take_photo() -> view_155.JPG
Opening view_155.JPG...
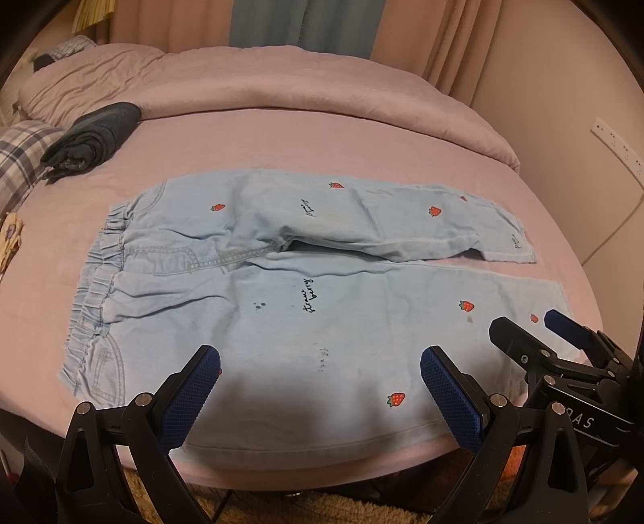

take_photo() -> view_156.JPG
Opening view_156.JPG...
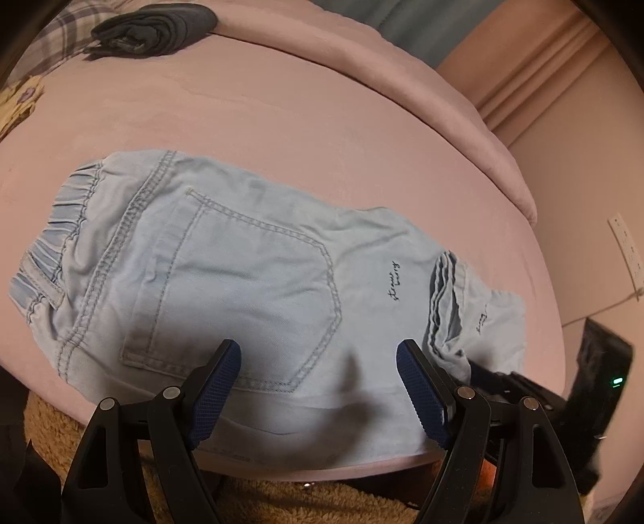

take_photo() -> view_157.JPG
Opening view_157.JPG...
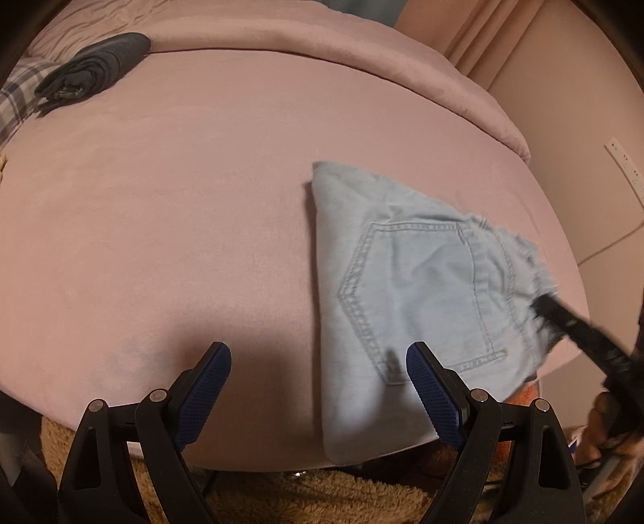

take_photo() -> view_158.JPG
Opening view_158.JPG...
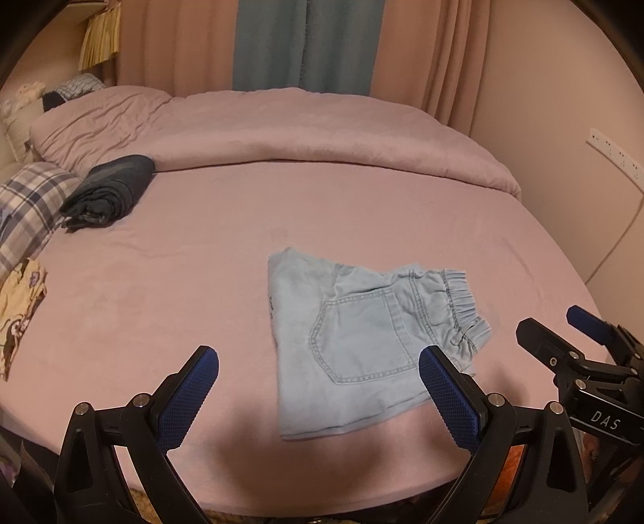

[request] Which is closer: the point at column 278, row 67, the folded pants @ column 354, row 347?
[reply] Checking the point at column 278, row 67 against the folded pants @ column 354, row 347, the one with less depth is the folded pants @ column 354, row 347.
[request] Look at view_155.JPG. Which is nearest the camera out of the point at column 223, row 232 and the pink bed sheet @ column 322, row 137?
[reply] In the depth comparison of the point at column 223, row 232 and the pink bed sheet @ column 322, row 137, the closer one is the point at column 223, row 232.
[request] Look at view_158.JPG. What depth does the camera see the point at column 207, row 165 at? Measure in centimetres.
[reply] The distance between the camera and the point at column 207, row 165 comes out to 57 cm.
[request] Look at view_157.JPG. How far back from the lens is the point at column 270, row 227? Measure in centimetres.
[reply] The point at column 270, row 227 is at a depth of 17 cm.
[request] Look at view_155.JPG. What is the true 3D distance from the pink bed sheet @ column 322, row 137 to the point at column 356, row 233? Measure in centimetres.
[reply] The Euclidean distance from the pink bed sheet @ column 322, row 137 to the point at column 356, row 233 measures 29 cm.
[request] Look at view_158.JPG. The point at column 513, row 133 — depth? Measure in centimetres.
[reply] From the lens, the point at column 513, row 133 is about 78 cm away.
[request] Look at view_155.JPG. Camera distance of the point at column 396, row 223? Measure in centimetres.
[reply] The point at column 396, row 223 is at a depth of 26 cm.
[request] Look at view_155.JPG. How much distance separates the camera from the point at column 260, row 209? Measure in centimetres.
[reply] The z-distance from the camera to the point at column 260, row 209 is 22 cm.
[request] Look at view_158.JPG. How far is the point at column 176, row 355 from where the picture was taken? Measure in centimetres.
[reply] By my estimate, the point at column 176, row 355 is 23 cm from the camera.
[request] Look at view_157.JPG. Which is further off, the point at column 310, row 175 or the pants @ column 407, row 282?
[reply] Of the two, the point at column 310, row 175 and the pants @ column 407, row 282, the farther is the point at column 310, row 175.
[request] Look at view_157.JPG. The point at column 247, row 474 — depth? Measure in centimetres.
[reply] The point at column 247, row 474 has a depth from the camera of 10 cm.
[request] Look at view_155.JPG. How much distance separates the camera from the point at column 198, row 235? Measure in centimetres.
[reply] The z-distance from the camera to the point at column 198, row 235 is 23 cm.
